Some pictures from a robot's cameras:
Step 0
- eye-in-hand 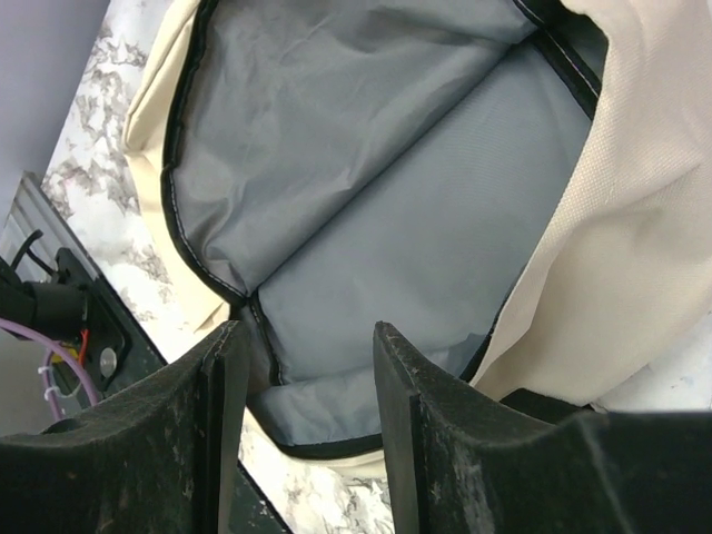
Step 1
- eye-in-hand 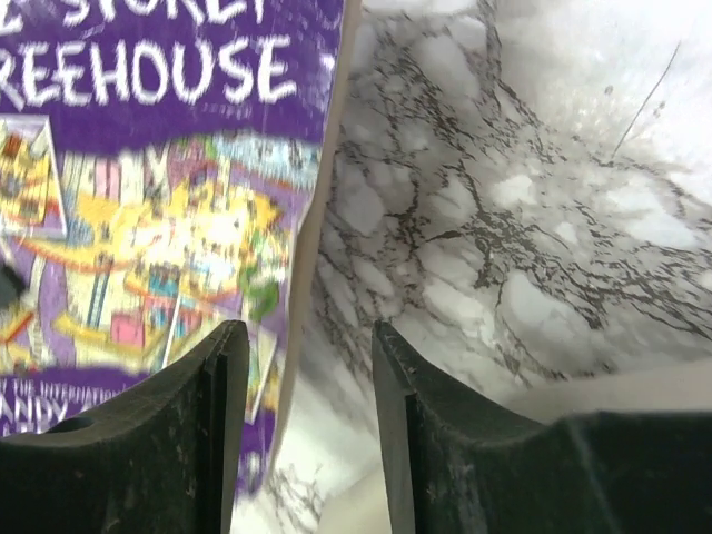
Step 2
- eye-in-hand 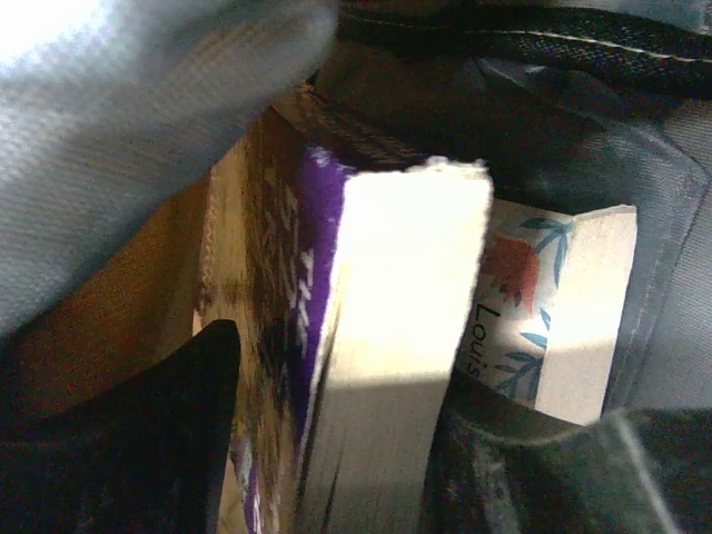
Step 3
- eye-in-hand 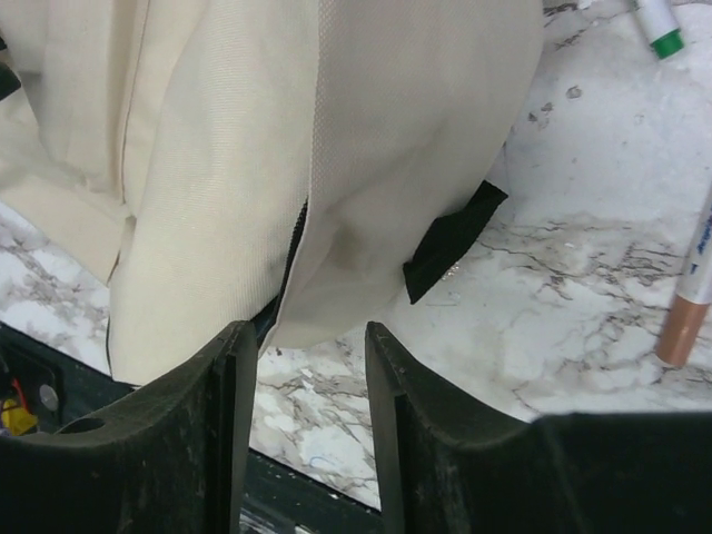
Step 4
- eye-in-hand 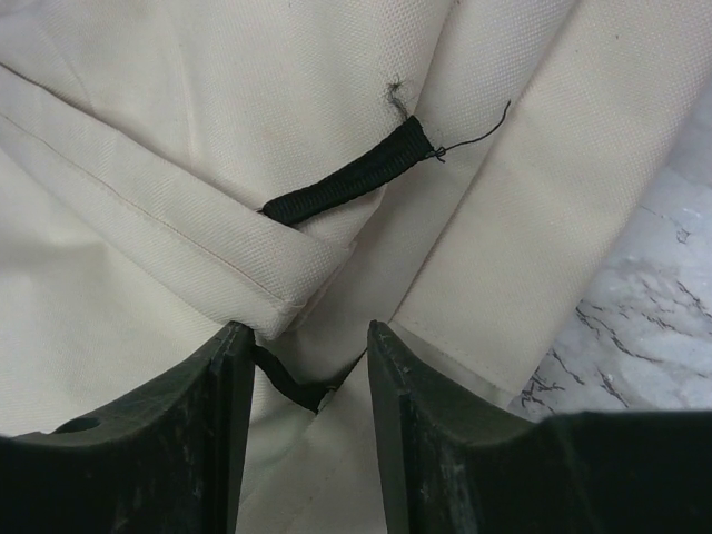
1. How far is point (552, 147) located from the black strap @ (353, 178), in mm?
~62 mm.
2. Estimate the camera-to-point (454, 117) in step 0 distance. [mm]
~272 mm.
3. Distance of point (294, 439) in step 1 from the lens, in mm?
~267 mm.
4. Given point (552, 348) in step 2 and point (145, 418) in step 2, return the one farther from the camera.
Point (552, 348) in step 2.
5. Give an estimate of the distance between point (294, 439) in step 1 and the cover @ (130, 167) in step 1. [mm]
~179 mm.
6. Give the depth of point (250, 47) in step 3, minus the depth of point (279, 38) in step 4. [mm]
39 mm.
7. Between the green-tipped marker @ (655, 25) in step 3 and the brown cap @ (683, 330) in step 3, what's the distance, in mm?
~128 mm.
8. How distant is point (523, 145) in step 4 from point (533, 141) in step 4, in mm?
~3 mm.
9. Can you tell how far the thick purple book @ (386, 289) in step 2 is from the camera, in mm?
~69 mm.
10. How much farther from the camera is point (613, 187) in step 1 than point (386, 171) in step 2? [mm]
94 mm.
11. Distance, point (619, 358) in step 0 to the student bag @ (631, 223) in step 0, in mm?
~62 mm.
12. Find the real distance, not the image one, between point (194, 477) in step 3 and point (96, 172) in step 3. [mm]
~255 mm.
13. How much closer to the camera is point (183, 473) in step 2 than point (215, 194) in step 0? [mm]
269 mm.
